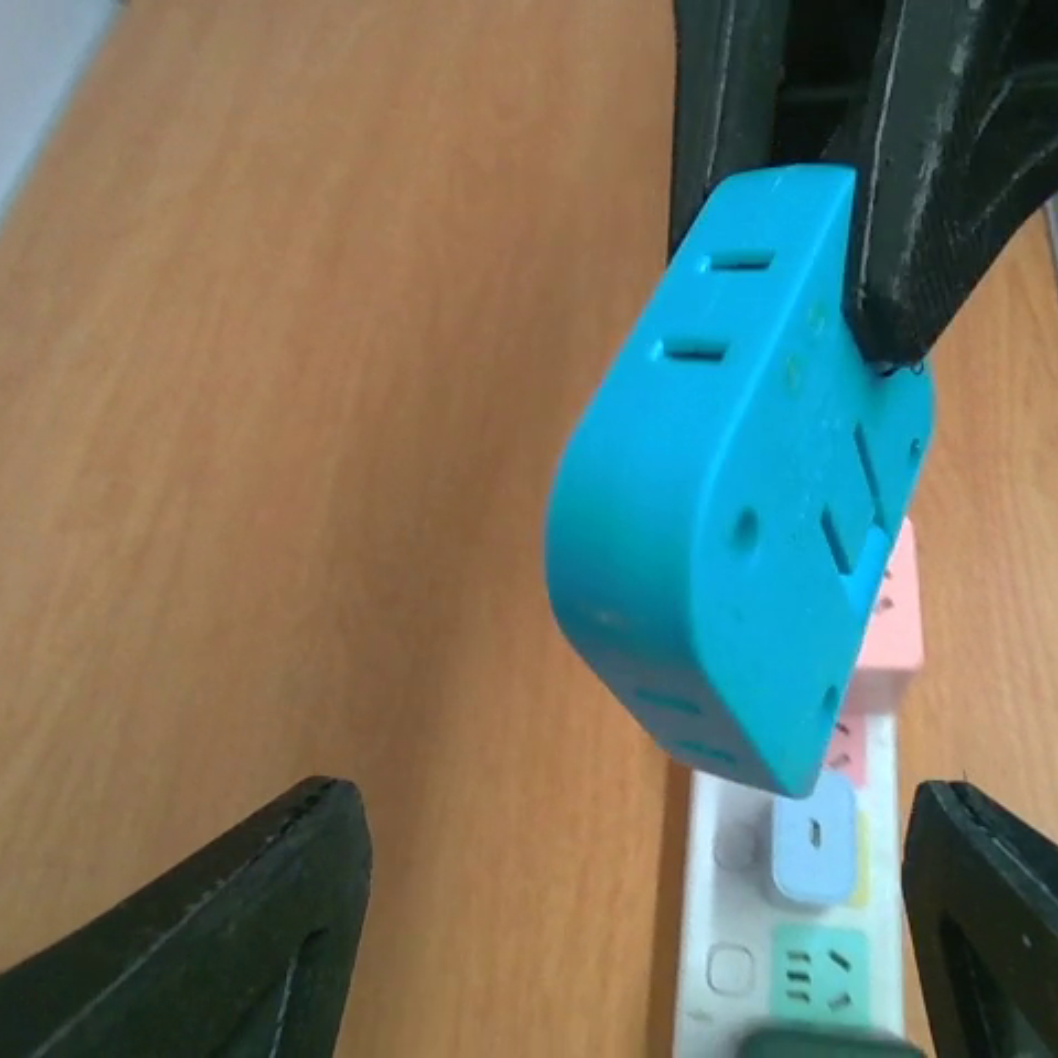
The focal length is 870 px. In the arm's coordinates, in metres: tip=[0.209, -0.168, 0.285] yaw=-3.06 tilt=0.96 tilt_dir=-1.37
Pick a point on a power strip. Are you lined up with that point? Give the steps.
Power strip: at (765, 959)
Where the gripper would land if lowered vertically: (748, 942)
Offset right in the image ≈ 0.006 m
Offset up in the image ≈ -0.005 m
Image right, in the arm's axes = (cos(yaw), sin(yaw)) = (cos(-3.06), sin(-3.06)) = (-0.997, -0.082)
Image up, in the arm's axes = (-sin(yaw), cos(yaw)) = (0.082, -0.997)
Move = offset right × image right + offset up × image up = 0.006 × (-0.997, -0.082) + (-0.005) × (0.082, -0.997) = (-0.006, 0.004) m
Target = tip + move = (0.209, -0.168) + (-0.006, 0.004) = (0.203, -0.164) m
Distance to move = √((-0.006)² + 0.004²) = 0.007 m
Lined up (within 0.02 m)? 0.007 < 0.02, so yes
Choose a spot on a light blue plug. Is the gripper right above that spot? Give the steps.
Light blue plug: at (741, 463)
Where the gripper would land if lowered vertically: (748, 942)
Offset right in the image ≈ 0.014 m
Offset up in the image ≈ 0.026 m
Image right, in the arm's axes = (cos(yaw), sin(yaw)) = (cos(-3.06), sin(-3.06)) = (-0.997, -0.082)
Image up, in the arm's axes = (-sin(yaw), cos(yaw)) = (0.082, -0.997)
Move = offset right × image right + offset up × image up = 0.014 × (-0.997, -0.082) + 0.026 × (0.082, -0.997) = (-0.012, -0.027) m
Target = tip + move = (0.209, -0.168) + (-0.012, -0.027) = (0.197, -0.195) m
Distance to move = √((-0.012)² + (-0.027)²) = 0.030 m
Lined up (within 0.02 m)? 0.030 ≥ 0.02, so no
